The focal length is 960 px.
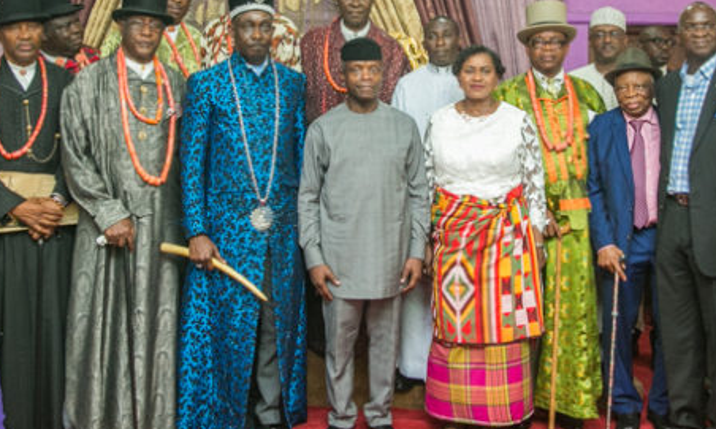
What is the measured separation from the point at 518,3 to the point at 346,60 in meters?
2.53

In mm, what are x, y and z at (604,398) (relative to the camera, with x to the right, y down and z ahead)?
(1194, 889, 4620)

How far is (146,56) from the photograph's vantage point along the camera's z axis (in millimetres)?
4155

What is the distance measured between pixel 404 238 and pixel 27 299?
161 cm

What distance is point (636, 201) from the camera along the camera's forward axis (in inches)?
166

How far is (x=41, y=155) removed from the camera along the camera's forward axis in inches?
164

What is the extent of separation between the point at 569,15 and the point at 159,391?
3970 mm

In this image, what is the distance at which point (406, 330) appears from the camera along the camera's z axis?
4725 mm

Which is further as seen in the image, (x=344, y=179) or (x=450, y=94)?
(x=450, y=94)

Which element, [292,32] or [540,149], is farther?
[292,32]

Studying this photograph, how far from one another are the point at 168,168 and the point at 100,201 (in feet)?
1.05

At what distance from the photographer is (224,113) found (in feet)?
13.5

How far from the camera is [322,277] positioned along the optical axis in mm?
4075

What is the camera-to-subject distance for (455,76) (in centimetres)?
465

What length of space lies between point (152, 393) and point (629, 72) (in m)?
2.49

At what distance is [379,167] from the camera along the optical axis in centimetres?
407

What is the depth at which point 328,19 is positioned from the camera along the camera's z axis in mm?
6483

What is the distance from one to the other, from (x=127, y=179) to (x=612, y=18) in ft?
9.77

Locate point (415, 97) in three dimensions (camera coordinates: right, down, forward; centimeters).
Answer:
(29, -59, 476)

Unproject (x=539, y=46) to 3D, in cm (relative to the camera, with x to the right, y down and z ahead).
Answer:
(85, -78, 439)
